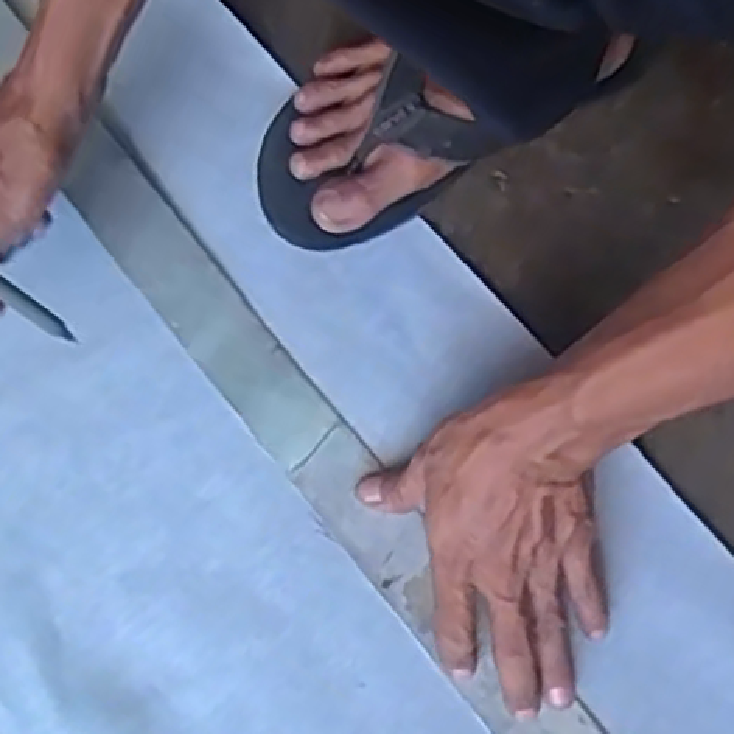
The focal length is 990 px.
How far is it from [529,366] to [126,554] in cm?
26.5

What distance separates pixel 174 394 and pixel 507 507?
21.5 centimetres

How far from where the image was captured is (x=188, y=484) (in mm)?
578

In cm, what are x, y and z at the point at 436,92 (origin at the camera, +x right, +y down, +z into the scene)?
(4.0, -16.4, 59.6)

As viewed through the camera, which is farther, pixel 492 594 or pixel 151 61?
pixel 151 61

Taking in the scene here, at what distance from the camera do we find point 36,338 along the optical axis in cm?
59.4

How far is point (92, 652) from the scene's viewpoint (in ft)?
1.792

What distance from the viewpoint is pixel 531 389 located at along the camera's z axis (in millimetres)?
465

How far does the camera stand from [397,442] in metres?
0.590

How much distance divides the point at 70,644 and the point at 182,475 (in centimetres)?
11.4

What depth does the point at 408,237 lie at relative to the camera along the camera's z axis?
625 mm

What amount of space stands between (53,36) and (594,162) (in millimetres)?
356

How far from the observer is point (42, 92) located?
472 millimetres

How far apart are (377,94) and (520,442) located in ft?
0.848

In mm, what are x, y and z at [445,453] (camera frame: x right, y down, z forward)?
(39, 44, 505)

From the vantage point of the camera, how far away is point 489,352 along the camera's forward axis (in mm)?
609

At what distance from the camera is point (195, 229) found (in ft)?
2.039

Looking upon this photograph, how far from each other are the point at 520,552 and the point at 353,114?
28.9cm

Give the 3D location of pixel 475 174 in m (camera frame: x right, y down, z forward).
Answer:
(0.069, -0.124, 0.643)
